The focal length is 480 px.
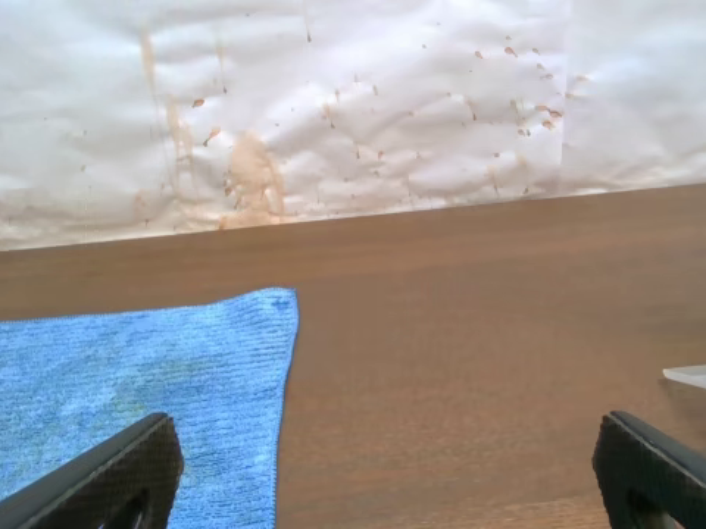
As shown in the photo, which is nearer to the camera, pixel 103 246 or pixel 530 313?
pixel 530 313

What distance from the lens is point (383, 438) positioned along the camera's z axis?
311 mm

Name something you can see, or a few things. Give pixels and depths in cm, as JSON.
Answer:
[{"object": "cloth", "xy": [108, 404], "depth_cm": 36.6}]

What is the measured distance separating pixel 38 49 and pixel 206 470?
51.7 centimetres

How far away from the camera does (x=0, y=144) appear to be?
594 millimetres

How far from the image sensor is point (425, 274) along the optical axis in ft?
1.59

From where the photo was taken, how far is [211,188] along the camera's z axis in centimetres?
61.7

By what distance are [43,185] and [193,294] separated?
0.945 ft

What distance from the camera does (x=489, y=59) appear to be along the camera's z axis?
0.55 metres

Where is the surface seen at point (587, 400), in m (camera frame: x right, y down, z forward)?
(0.161, 0.093, 0.317)

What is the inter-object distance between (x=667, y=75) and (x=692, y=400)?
43.3 centimetres

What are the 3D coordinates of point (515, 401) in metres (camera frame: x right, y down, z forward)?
(0.113, 0.095, 0.325)

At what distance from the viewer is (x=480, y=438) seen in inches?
11.85

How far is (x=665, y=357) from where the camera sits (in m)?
0.34

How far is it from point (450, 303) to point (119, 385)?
28.5 cm

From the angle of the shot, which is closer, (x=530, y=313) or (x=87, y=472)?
(x=87, y=472)

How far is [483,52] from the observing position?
54.4 cm

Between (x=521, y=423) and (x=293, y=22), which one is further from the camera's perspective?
(x=293, y=22)
